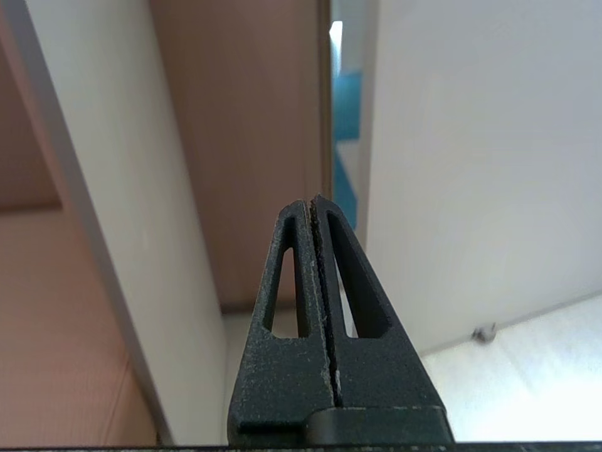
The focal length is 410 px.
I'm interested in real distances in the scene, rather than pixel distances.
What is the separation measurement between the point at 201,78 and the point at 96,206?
48.3 cm

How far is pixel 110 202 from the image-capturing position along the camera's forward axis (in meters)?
0.396

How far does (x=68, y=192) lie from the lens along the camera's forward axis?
1.142 ft

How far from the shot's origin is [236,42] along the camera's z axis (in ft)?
2.437

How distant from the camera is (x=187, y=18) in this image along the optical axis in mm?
708

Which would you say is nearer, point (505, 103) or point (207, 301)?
point (505, 103)

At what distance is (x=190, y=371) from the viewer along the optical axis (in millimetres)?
629

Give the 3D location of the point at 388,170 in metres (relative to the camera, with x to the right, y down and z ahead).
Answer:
(0.135, -0.087, 0.647)

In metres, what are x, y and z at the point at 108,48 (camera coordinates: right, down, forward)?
(-0.211, -0.194, 0.429)

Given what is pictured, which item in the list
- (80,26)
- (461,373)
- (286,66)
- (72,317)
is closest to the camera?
(80,26)

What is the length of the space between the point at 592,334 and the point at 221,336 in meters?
0.860

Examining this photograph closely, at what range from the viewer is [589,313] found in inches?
39.97

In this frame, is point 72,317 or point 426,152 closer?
point 72,317

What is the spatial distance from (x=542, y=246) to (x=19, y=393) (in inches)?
37.28

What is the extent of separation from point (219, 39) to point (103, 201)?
48.0cm

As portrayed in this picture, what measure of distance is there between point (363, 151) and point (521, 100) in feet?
0.834

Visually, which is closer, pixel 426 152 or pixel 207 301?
pixel 426 152

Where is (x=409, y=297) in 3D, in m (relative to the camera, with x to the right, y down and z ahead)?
(0.216, 0.145, 0.834)

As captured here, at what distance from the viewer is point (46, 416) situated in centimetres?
41.2

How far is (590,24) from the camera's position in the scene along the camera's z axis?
0.608 m

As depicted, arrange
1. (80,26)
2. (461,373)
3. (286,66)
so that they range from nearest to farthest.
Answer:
(80,26), (286,66), (461,373)

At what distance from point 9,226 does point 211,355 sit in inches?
18.34

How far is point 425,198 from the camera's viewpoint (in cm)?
70.2
